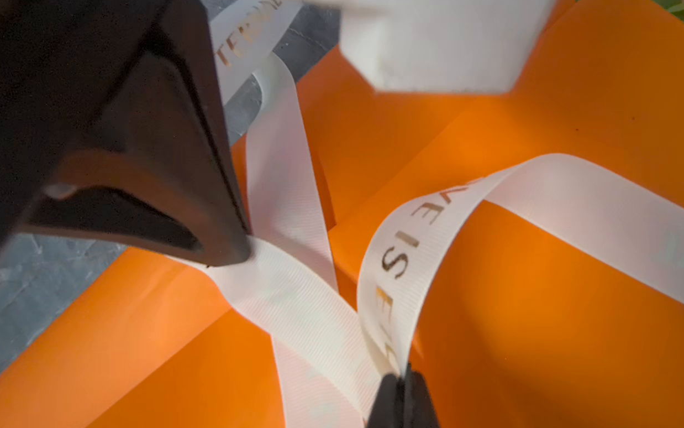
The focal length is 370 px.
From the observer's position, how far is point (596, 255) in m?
0.108

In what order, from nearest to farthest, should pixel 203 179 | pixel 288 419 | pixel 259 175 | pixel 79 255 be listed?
pixel 203 179 → pixel 288 419 → pixel 259 175 → pixel 79 255

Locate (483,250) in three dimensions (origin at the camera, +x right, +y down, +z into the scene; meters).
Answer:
(0.048, 0.011, 0.121)

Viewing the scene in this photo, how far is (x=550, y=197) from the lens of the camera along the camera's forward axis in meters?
0.115

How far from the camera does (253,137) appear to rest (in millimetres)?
163

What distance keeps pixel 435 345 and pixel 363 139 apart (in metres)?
0.075

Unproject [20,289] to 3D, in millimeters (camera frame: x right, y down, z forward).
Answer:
(-150, 32, 207)

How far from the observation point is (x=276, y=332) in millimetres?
136

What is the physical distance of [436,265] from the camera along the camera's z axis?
0.094 meters

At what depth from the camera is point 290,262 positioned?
0.138 metres

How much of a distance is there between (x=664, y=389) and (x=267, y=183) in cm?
14.5

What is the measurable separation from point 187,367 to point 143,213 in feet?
0.185

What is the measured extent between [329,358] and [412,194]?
0.059 meters

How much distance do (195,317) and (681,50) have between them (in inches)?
7.49

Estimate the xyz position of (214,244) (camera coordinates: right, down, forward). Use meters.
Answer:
(-0.038, 0.008, 0.124)

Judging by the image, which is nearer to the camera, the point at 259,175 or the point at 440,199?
the point at 440,199

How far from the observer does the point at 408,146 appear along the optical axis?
0.138 m

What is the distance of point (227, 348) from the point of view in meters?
0.142

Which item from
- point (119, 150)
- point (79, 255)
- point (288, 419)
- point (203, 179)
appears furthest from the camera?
point (79, 255)

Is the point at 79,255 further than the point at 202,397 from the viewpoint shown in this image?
Yes

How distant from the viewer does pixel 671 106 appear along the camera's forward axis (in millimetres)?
104

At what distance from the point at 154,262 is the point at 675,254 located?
18.3cm
